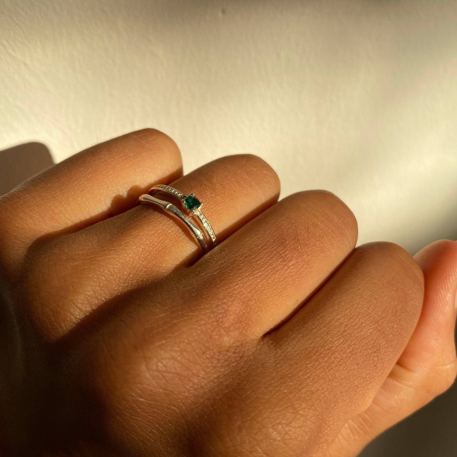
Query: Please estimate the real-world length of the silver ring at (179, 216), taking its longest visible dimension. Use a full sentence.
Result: Tip to tip, the silver ring at (179, 216) measures about 1.8 centimeters.
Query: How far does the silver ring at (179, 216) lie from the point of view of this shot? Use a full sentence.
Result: Seen from the camera, the silver ring at (179, 216) lies at a depth of 13.5 centimeters.
